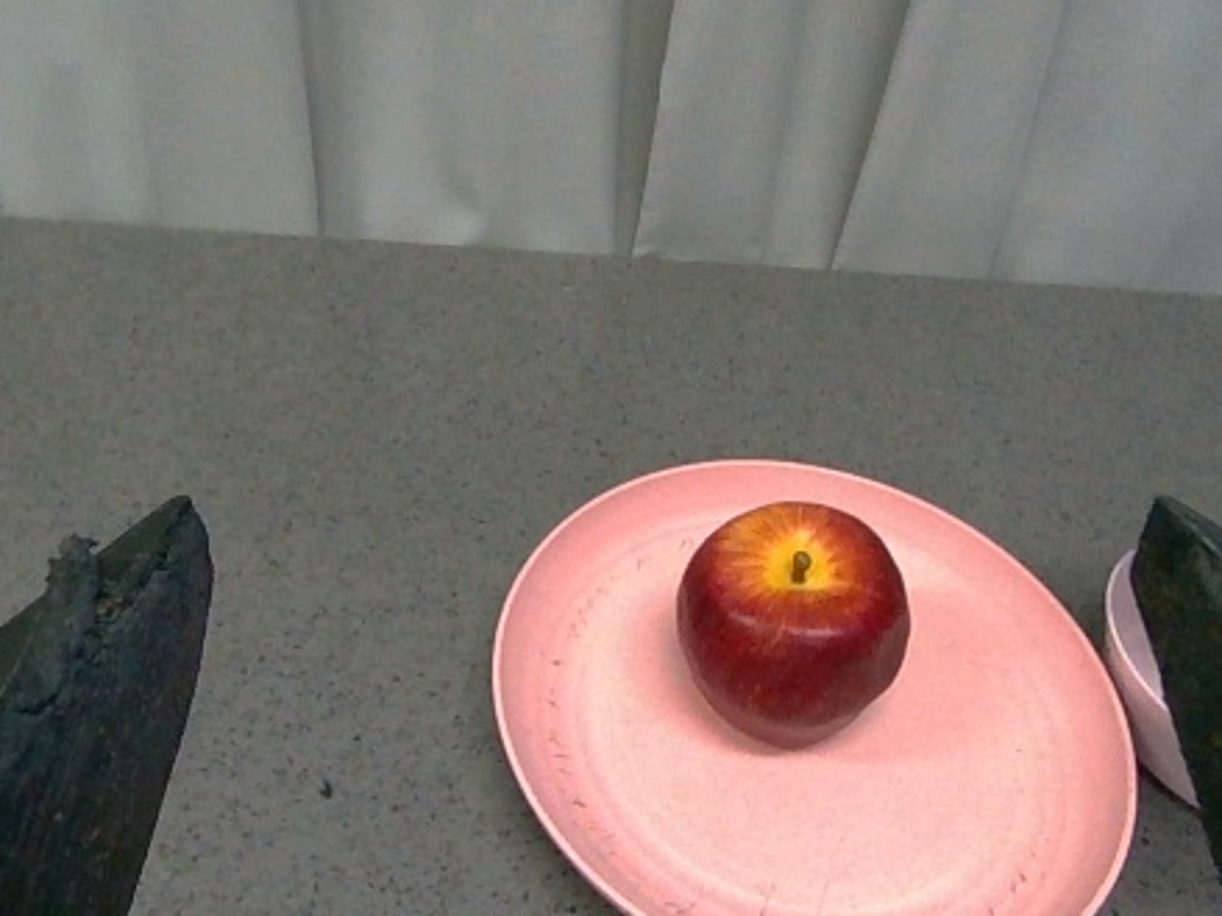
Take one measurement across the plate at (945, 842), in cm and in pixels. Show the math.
Real span ≈ 22.3 cm
Edges: (499, 721), (1125, 721)
Apparent span = 1125 − 499 = 626 px
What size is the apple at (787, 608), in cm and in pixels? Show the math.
Real span ≈ 7.8 cm
Edges: (728, 520), (858, 715)
Apparent span = √((858 − 728)² + (715 − 520)²) = 234 px
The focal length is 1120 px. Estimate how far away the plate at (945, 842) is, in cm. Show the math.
Distance from the camera = focal length × real span ÷ apparent span = 1120 × 22.3 ÷ 626 = 39.9 cm
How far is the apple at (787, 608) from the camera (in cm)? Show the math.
Distance from the camera = focal length × real span ÷ apparent span = 1120 × 7.8 ÷ 234 = 37.3 cm
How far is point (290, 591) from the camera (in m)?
0.461
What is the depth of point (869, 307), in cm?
67.6
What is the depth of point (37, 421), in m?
0.548
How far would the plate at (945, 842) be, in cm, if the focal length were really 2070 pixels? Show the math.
Distance from the camera = focal length × real span ÷ apparent span = 2070 × 22.3 ÷ 626 = 73.7 cm
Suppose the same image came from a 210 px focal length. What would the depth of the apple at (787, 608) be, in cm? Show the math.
Distance from the camera = focal length × real span ÷ apparent span = 210 × 7.8 ÷ 234 = 7.0 cm
